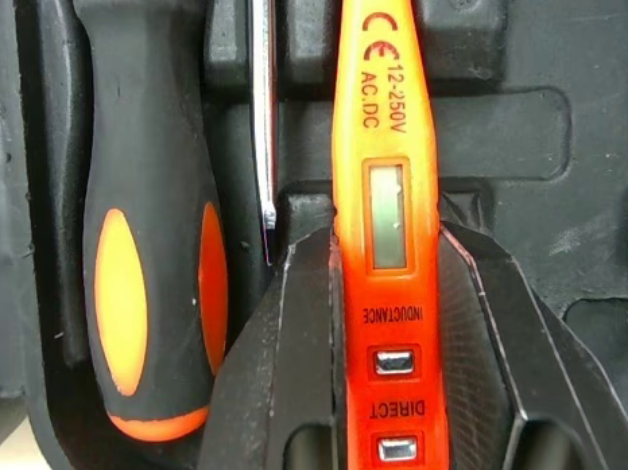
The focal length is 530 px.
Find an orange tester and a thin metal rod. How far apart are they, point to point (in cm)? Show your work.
Orange tester: pixel (379, 80), depth ≈ 8.9 cm
Thin metal rod: pixel (263, 80), depth ≈ 9.8 cm
Difference across the image ≈ 2.1 cm
Depth difference = 9.8 - 8.9 = 0.9 cm
Distance = √(difference across the image² + depth difference²) = √(2.1² + 0.9²) = 2.3 cm
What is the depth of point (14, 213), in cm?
9.6
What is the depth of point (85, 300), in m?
0.096
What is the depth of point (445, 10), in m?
0.093
